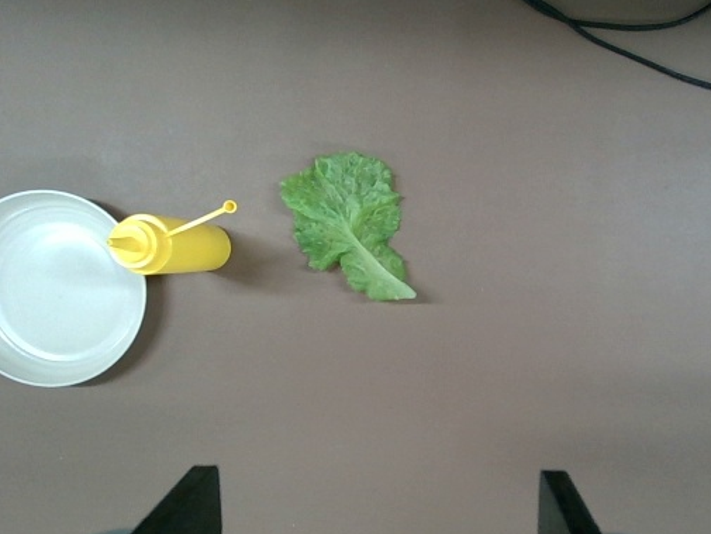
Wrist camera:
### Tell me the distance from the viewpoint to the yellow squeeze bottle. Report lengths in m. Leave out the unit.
0.437

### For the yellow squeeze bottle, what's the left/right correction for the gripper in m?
0.182 to the left

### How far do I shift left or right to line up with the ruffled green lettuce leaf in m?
0.060 to the left

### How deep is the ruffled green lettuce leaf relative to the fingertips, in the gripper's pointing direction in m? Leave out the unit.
0.391

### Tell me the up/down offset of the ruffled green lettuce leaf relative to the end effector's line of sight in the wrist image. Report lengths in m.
0.081 up

